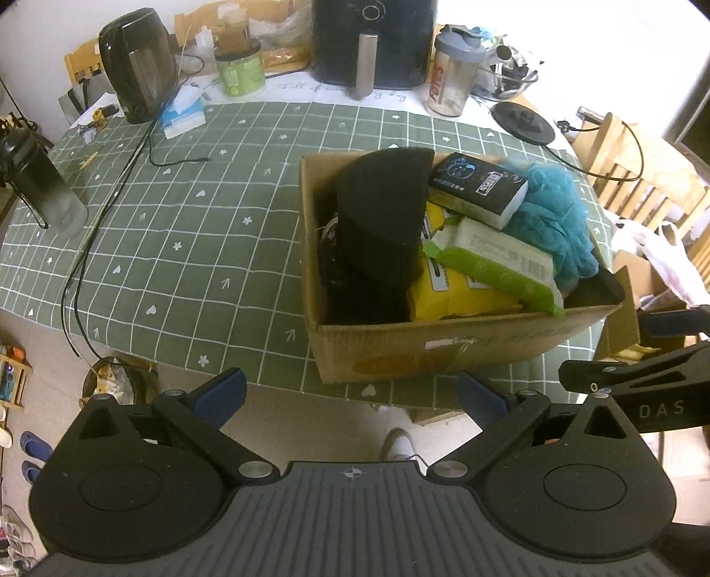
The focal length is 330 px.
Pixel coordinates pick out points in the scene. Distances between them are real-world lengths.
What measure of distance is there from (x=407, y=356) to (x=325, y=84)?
0.600m

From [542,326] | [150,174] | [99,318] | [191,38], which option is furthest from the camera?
[191,38]

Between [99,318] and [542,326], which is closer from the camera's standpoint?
[542,326]

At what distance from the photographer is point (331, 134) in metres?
0.508

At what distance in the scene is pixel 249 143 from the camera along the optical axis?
494mm

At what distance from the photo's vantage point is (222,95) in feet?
1.881

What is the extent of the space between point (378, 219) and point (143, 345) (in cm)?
32.5

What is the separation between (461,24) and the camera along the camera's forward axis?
63.1 cm

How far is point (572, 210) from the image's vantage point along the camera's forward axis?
214 mm

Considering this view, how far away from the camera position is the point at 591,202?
479 millimetres

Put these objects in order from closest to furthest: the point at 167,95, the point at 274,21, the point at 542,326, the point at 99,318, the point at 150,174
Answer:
the point at 542,326, the point at 99,318, the point at 150,174, the point at 167,95, the point at 274,21

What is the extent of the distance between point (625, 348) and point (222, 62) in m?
0.914

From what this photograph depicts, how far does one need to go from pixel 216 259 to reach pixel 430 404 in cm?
30.8

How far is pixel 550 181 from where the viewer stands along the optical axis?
8.71 inches

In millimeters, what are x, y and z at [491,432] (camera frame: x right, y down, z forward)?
(34, 33, 70)

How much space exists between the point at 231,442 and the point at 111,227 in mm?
520

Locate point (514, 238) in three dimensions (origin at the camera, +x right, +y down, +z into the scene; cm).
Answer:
(12.3, -4.3, 22.7)

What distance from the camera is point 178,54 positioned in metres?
0.608

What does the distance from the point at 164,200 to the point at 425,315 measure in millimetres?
436

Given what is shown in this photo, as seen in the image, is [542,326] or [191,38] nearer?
[542,326]

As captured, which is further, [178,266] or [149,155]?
[149,155]

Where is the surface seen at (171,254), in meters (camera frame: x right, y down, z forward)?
(-0.243, -0.055, 0.396)

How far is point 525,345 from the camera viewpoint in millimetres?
269
